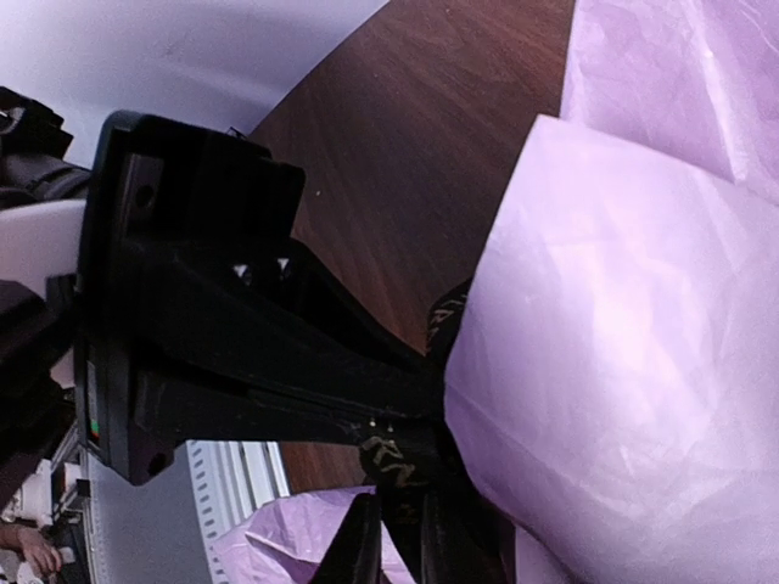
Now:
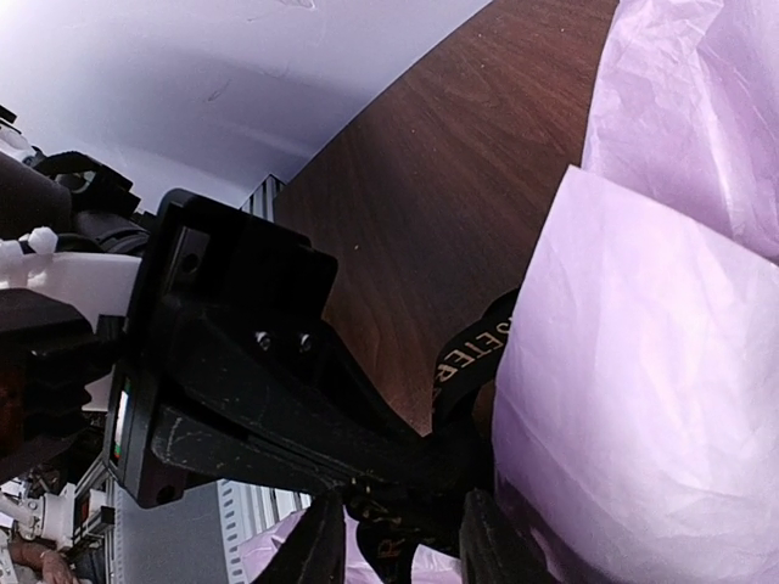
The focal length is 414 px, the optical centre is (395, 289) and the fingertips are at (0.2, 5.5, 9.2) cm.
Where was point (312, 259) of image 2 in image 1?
[277, 174]
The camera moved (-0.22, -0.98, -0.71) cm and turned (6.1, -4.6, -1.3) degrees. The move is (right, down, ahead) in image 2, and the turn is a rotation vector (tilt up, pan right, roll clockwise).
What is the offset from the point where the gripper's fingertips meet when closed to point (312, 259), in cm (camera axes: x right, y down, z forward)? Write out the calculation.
Same point in image 1: (277, 174)
Lens distortion: too large to triangulate
Depth ≈ 14.4 cm
Right of the camera = (x - centre x) · depth / focal length = (312 - 395) · 14.4 / 414 = -2.9 cm
Down from the camera = (y - centre y) · depth / focal length = (259 - 289) · 14.4 / 414 = -1.0 cm
From the fingertips = (right, down, depth) - fingertips = (-2.9, -1.0, 14.4) - (0.2, 5.5, 9.2) = (-3.1, -6.5, 5.2) cm
Is that point where the fingertips would close? no
